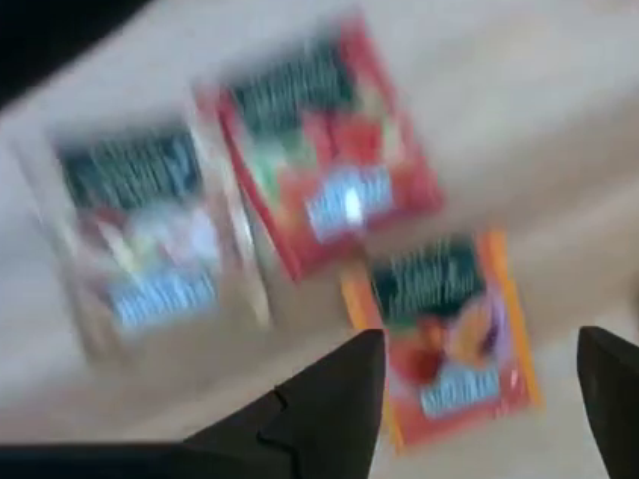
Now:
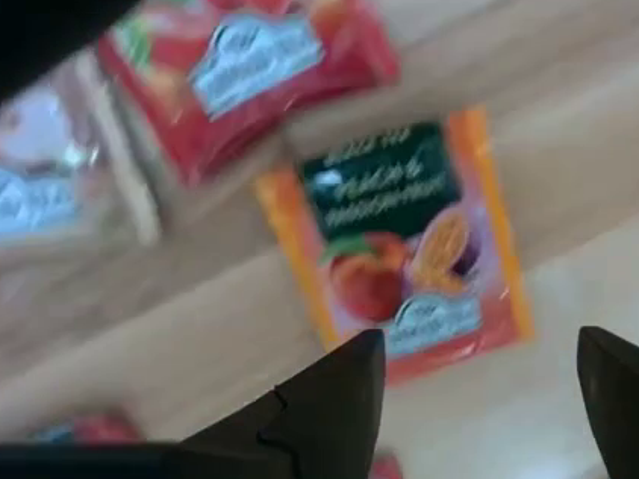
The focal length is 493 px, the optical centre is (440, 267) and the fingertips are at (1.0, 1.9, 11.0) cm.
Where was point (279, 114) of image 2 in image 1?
[360, 234]
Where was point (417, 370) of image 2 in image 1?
[451, 429]
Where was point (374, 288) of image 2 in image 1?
[420, 360]
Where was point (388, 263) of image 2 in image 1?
[431, 340]
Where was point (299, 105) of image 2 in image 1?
[375, 228]
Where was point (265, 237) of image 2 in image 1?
[343, 320]
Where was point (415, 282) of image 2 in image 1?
[451, 356]
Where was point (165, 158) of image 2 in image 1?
[279, 263]
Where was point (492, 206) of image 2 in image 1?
[509, 300]
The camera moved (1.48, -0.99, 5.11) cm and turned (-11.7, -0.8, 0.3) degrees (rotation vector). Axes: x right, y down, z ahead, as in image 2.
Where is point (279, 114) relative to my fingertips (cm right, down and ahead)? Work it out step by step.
Same point in image 1: (360, 234)
Lens distortion: small
With the camera's turn undone = (360, 234) rotated by (11.7, 0.8, -0.3) degrees = (364, 131)
Shift in x = 364 − 279 = 85 px
Pixels from centre = 364 − 440 = -76 px
Depth = (focal length × move right − pixels from centre × move ahead) ÷ shift = (493 × 1.48 − (-76) × 5.11) ÷ 85 = (729.64 − (-388.36)) ÷ 85 = 1118 ÷ 85 = 13.2 cm
Right of the camera = (x − centre x) × depth ÷ focal length = (279 − 440) × 13.2 ÷ 493 = -4.3 cm
Down from the camera = (y − centre y) × depth ÷ focal length = (114 − 267) × 13.2 ÷ 493 = -4.1 cm
From the fingertips = (right, down, depth) − fingertips = (-4.3, -4.1, 13.2) − (1.0, 1.9, 11.0) = (-5.3, -6.0, 2.2) cm
Between the fingers? no
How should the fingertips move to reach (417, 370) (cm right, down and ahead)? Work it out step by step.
Same point in image 1: (451, 429)
Lens distortion: small
With the camera's turn undone = (451, 429) rotated by (11.7, 0.8, -0.3) degrees = (458, 323)
Shift in y = 323 − 370 = -47 px
Pixels from centre = 323 − 267 = 56 px
Depth = (focal length × move down − pixels from centre × move ahead) ÷ shift = (493 × (-0.99) − 56 × 5.11) ÷ (-47) = (-488.07 − 286.16) ÷ (-47) = -774.23 ÷ (-47) = 16.5 cm
Right of the camera = (x − centre x) × depth ÷ focal length = (417 − 440) × 16.5 ÷ 493 = -0.8 cm
Down from the camera = (y − centre y) × depth ÷ focal length = (370 − 267) × 16.5 ÷ 493 = 3.4 cm
From the fingertips = (right, down, depth) − fingertips = (-0.8, 3.4, 16.5) − (1.0, 1.9, 11.0) = (-1.8, 1.5, 5.5) cm
Between the fingers? no
